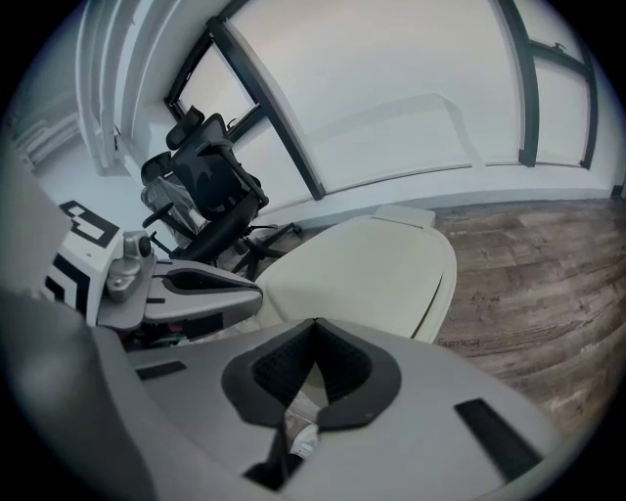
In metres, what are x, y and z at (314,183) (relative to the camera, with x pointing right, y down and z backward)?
(-0.001, -0.504, -1.111)

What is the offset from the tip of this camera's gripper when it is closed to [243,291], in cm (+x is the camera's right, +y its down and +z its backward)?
(-6.1, -1.1, -2.3)

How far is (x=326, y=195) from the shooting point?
3.982 feet

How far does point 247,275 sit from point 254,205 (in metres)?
0.47

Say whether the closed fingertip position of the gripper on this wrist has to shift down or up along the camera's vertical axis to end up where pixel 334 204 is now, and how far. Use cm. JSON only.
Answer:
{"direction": "up", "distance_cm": 36.9}

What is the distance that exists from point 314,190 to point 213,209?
0.78 m

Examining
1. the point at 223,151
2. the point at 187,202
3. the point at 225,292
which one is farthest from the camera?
the point at 187,202

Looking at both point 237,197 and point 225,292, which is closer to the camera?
point 225,292

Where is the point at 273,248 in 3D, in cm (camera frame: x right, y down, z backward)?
(-33.7, 0.8, -117.8)

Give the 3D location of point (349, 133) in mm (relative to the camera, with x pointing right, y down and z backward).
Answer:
(234, -760, -829)

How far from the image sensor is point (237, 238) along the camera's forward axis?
0.59m

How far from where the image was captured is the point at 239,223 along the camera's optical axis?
1.803ft

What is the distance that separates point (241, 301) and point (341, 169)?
1163mm

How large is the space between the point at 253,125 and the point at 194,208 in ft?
2.73

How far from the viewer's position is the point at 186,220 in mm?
957

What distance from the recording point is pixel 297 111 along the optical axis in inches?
31.36

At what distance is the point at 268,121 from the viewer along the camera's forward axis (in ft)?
2.85

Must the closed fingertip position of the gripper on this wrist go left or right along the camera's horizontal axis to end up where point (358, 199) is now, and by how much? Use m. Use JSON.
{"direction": "right", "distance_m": 0.304}

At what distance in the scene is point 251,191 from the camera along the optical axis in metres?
0.71

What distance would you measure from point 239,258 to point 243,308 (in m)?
1.39

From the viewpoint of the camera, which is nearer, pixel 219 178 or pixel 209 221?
pixel 219 178

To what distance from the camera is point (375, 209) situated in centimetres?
83.6

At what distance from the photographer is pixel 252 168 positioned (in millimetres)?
1236

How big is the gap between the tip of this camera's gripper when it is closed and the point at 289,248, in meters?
1.00

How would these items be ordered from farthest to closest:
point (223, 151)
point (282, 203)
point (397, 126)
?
1. point (282, 203)
2. point (397, 126)
3. point (223, 151)

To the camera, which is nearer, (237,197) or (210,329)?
(210,329)

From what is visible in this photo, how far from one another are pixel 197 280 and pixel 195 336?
0.05 meters
